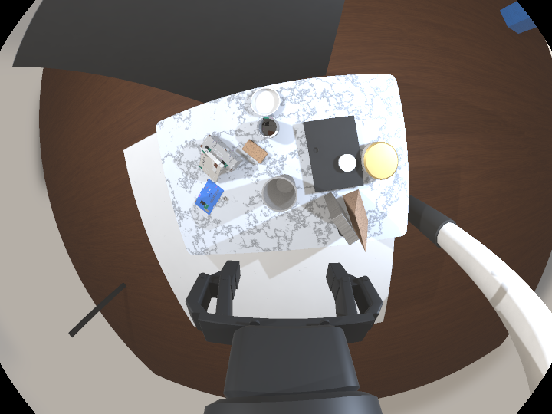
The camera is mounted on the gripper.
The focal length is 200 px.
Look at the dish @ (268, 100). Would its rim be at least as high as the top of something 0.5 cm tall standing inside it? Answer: yes
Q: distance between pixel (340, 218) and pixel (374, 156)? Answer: 17.9 cm
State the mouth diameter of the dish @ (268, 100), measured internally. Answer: 6.3 cm
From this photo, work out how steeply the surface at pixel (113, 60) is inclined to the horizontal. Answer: 90°
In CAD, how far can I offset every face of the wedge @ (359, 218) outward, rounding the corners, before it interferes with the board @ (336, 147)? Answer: 1.1 cm
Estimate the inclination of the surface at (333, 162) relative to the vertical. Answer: 89°
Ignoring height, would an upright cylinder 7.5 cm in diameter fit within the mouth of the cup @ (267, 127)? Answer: no
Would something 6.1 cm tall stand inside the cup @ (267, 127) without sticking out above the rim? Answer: no
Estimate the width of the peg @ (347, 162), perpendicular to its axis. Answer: 3.9 cm
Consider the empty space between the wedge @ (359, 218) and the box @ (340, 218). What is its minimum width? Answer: 0.8 cm
